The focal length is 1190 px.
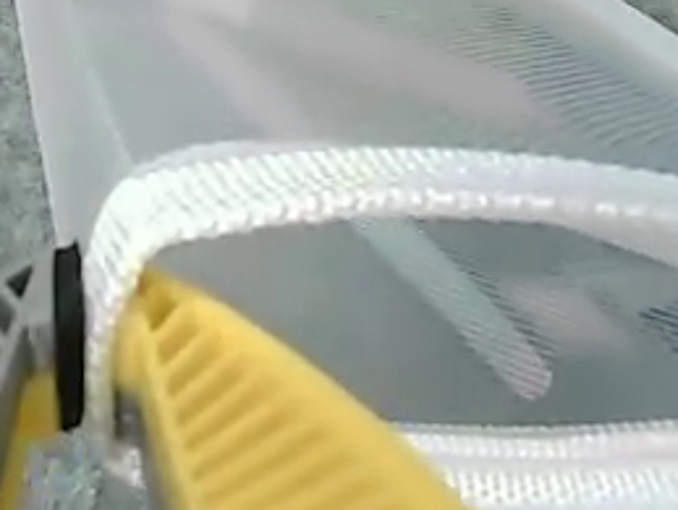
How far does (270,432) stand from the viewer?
0.108m

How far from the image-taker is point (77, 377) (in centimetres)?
12.8

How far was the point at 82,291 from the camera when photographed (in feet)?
0.434

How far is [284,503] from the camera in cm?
9.9

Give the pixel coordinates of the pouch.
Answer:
(430, 82)

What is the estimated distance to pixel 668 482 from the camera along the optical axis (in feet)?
0.486

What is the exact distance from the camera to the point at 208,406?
11.2 cm

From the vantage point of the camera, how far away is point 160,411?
112 mm
